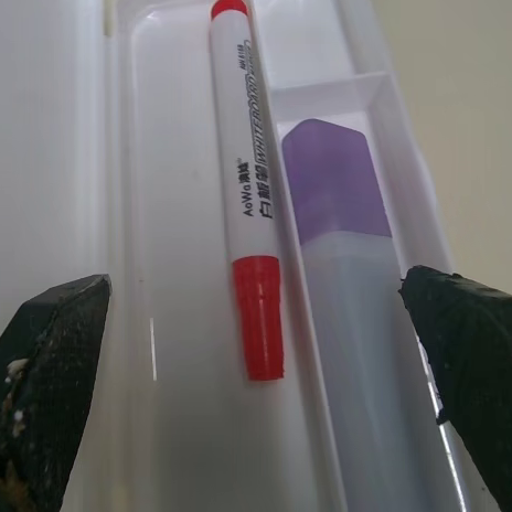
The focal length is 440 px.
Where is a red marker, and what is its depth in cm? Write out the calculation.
Location: (252, 236)
Edges: (224, 190), (271, 186)
Size in the image = √((271 - 224)² + (190 - 186)²) = 47 px
True size ≈ 1.3 cm
Distance from the camera = focal length · true size / size in the image = 440 · 1.3 / 47 = 12.2 cm
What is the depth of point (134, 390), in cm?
11.1
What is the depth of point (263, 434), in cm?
10.2
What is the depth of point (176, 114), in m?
0.141
